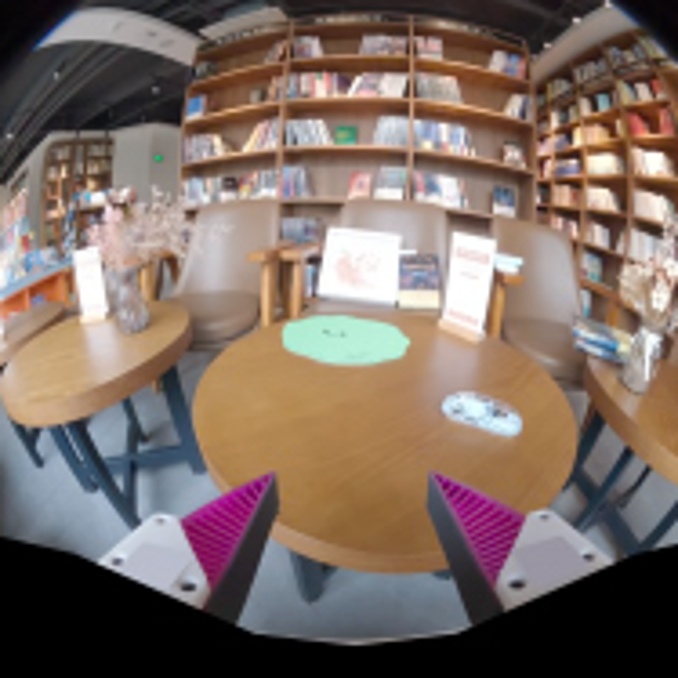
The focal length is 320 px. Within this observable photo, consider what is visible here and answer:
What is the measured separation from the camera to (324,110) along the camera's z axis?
1896 millimetres

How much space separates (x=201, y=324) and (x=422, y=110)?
6.748 ft

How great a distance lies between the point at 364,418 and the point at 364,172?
7.279 ft

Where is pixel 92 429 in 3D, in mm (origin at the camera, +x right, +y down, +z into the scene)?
(-1145, 389, 1069)

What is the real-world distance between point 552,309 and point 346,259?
0.91 metres

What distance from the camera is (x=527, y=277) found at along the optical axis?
1.15 m

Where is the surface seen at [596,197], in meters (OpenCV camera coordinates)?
(2.383, -1.399, 1.980)

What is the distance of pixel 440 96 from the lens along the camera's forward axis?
1576 millimetres

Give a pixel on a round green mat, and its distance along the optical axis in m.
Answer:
[346, 339], 0.626 m

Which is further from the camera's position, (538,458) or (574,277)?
(574,277)

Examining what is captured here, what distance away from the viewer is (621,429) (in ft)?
1.27

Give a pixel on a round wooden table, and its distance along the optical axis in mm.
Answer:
(313, 444), 359 mm

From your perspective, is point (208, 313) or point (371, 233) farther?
point (371, 233)

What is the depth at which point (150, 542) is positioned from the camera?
7.4cm

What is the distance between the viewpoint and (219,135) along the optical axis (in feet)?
6.39

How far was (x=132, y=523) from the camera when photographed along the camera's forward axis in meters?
0.61

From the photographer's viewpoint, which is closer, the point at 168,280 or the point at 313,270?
the point at 168,280

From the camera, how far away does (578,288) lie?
1.11 metres

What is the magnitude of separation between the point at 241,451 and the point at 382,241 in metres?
1.04
